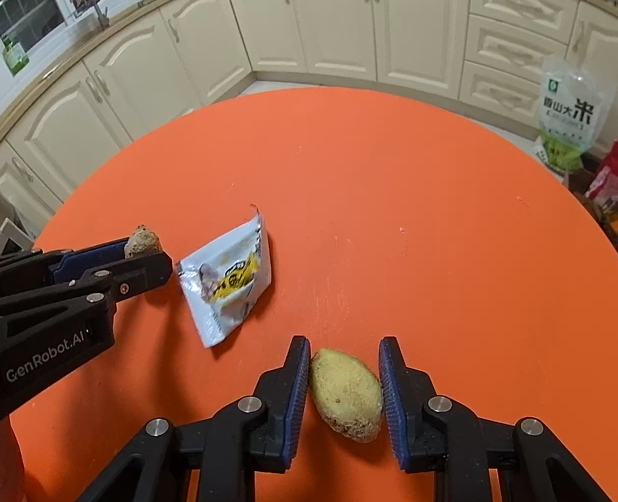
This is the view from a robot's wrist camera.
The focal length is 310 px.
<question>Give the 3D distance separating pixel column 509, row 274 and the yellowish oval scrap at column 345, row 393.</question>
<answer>About 0.103 meters apart.</answer>
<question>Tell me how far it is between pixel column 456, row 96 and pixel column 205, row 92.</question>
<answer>About 1.299 meters, straight-line.</answer>
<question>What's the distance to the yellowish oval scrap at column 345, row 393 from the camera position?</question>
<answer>Around 0.096 meters.</answer>
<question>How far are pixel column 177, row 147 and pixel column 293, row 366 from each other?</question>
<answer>I get 0.232 meters.</answer>
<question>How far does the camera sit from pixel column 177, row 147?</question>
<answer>0.250 meters or so.</answer>
